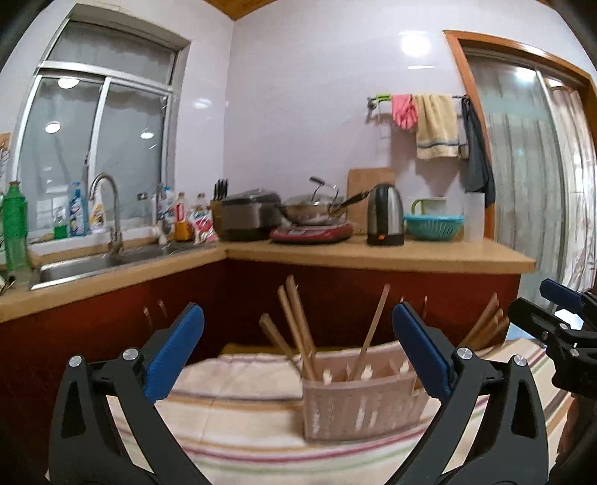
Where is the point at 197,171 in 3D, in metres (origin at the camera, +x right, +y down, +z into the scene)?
(-0.684, -0.469, 1.400)

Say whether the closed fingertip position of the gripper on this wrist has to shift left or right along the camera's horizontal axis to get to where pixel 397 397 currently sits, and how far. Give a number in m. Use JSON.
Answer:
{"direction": "right", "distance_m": 0.122}

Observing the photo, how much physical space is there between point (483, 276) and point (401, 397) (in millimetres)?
506

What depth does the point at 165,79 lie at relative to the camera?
119.1 centimetres

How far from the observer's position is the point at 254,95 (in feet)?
4.643

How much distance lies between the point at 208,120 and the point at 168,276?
1.274 metres

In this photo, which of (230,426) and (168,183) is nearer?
(230,426)

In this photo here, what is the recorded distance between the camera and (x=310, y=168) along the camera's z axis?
1307 millimetres

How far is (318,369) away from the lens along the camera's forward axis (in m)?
0.270

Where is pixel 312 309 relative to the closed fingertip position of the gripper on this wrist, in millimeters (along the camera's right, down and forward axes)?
(45, 201, 641)

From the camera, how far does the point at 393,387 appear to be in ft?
0.691

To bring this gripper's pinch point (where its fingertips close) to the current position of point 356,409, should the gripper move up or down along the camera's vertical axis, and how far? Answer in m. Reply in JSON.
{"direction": "down", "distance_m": 0.171}

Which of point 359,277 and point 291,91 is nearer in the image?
point 359,277

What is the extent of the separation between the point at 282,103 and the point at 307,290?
1.225 m

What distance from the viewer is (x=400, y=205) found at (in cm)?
78.2

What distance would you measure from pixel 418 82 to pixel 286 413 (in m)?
1.496

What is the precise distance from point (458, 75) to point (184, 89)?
1.731 meters

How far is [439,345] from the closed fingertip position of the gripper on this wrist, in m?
0.081

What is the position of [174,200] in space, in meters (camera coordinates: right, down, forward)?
(-0.688, -0.227, 1.127)

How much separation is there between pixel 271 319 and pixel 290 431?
60.3 centimetres

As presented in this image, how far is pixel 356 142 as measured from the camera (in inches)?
45.82

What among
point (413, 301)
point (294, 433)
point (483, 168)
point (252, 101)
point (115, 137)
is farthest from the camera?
point (252, 101)

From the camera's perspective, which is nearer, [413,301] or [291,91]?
[413,301]

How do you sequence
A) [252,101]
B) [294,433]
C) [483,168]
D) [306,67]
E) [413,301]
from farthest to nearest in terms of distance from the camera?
[252,101], [306,67], [483,168], [413,301], [294,433]

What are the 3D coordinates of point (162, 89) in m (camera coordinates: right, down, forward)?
(-0.946, -1.048, 1.116)

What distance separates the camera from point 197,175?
4.591 ft

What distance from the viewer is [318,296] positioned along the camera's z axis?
2.470 feet
